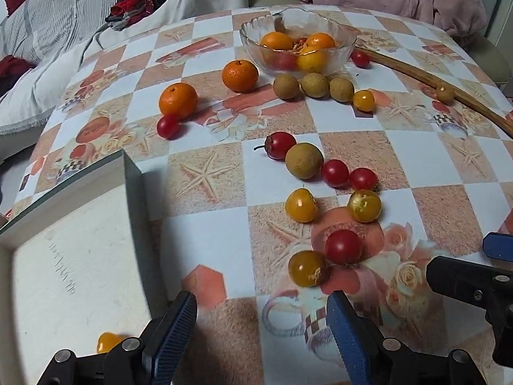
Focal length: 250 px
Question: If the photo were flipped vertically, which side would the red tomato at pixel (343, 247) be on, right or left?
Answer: right

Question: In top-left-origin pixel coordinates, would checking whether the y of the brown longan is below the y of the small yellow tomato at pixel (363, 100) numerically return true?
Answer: no

